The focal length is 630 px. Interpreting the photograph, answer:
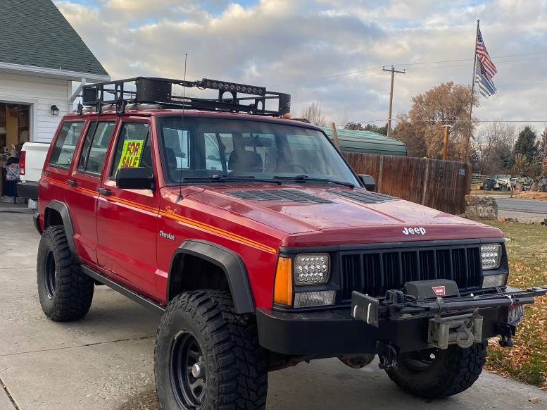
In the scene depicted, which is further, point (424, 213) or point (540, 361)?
point (540, 361)

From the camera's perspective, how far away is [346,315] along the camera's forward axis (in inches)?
124

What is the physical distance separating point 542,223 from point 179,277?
16537 millimetres

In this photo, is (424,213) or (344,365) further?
(344,365)

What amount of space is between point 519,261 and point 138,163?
23.9 ft

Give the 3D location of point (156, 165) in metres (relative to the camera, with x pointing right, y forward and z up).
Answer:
(-0.79, 4.30, 0.26)

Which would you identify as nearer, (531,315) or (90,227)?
(90,227)

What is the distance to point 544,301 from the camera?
7.18 m

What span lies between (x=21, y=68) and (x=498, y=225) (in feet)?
40.7

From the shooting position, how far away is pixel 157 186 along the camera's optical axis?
424 centimetres

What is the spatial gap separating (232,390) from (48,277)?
11.1 ft

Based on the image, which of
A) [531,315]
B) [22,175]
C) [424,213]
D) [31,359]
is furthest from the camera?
[22,175]

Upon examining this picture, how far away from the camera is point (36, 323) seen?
5850 millimetres

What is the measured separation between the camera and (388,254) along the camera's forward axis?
340cm

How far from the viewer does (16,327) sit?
5.70 metres

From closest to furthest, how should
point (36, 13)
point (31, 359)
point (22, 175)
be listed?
point (31, 359)
point (22, 175)
point (36, 13)

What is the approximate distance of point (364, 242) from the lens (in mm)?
3294

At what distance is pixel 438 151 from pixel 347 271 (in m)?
59.8

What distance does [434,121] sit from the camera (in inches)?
2563

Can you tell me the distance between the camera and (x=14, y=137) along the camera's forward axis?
1814cm

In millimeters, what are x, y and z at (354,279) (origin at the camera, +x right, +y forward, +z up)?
(422, 3265, -387)

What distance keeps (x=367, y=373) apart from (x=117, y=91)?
3.10 meters

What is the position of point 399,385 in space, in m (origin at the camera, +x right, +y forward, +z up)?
(0.94, 4.62, -1.34)
